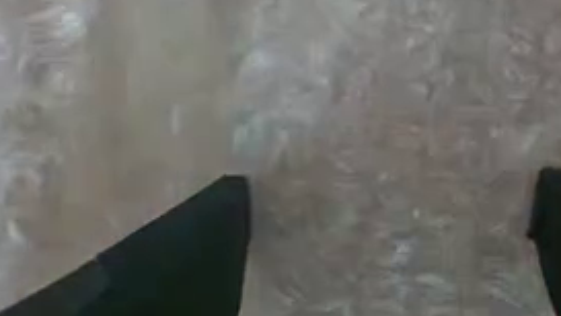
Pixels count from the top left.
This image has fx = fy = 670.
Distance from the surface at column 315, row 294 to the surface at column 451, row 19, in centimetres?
5.2
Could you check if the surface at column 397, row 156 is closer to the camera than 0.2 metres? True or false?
true
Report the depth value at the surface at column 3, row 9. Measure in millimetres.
118
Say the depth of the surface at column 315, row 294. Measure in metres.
0.116
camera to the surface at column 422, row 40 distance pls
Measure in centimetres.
10.9
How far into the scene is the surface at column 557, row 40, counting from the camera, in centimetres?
10.6
